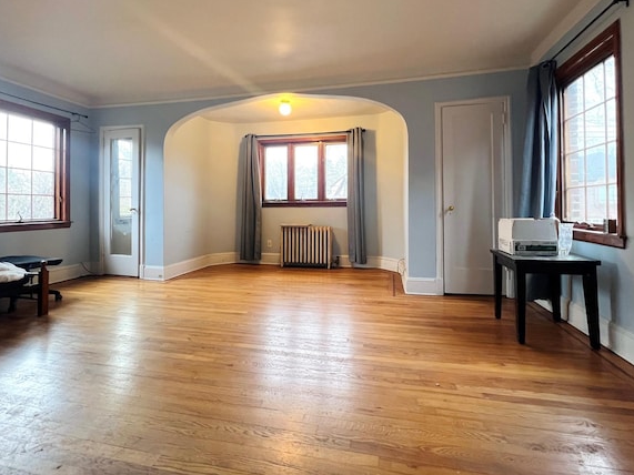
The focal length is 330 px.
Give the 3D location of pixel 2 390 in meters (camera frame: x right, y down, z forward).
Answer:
(-1.55, 0.75, 1.66)

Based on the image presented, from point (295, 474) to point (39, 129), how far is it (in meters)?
4.85

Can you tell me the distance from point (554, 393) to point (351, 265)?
3.86 m

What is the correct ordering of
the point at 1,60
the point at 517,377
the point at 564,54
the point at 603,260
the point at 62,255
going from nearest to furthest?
1. the point at 517,377
2. the point at 603,260
3. the point at 564,54
4. the point at 1,60
5. the point at 62,255

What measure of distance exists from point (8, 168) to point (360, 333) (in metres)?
4.23

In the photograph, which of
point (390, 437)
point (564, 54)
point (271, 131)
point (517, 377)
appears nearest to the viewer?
point (390, 437)

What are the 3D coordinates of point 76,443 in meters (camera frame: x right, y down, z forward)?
(-0.91, 0.78, 1.27)

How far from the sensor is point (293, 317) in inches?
111

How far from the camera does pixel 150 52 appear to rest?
3.13 m

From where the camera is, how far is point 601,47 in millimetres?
2174

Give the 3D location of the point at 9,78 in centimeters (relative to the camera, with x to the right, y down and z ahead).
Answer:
(-332, -172, 358)

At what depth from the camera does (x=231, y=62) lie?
3.29 metres

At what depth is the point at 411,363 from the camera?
6.39ft

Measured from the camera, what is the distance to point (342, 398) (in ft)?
5.18

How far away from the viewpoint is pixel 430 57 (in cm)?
316

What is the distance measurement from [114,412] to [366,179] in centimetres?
446

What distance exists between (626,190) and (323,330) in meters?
2.12

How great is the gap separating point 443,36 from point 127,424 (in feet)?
11.1

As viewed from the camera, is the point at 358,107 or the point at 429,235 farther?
the point at 358,107

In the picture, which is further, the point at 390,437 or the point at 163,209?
the point at 163,209

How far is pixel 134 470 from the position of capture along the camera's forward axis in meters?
1.14

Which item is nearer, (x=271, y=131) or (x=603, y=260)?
(x=603, y=260)

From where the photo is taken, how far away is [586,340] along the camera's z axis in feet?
7.46
